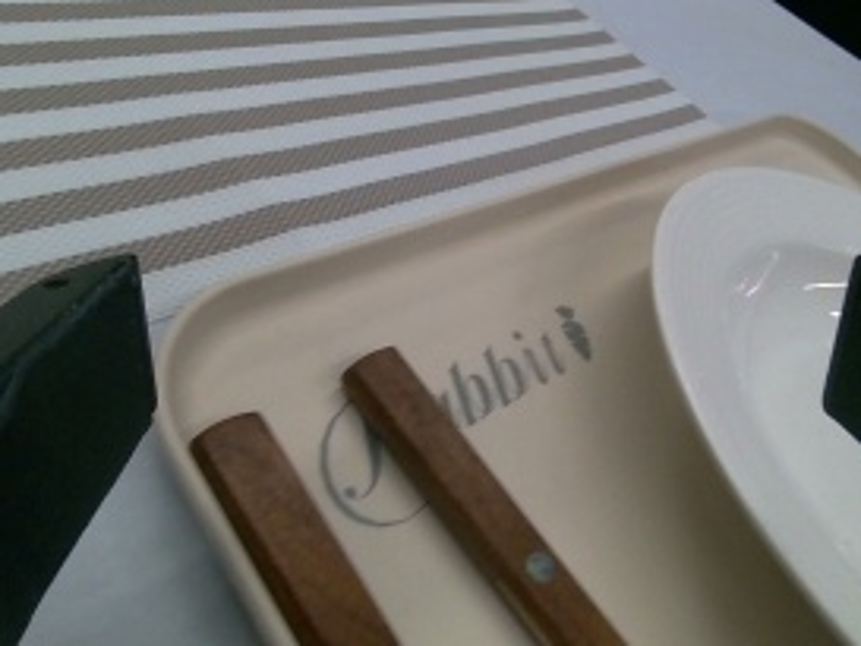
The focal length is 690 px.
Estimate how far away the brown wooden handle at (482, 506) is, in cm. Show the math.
Physical size: about 1.5 cm
Edges: (451, 531), (503, 491)
Apparent size = sqrt((503 - 451)^2 + (531 - 491)^2) = 66 px
Depth = focal length * physical size / apparent size = 690 * 1.5 / 66 = 15.7 cm
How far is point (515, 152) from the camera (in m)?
0.275
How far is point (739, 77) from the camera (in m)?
0.423
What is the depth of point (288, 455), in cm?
15.3
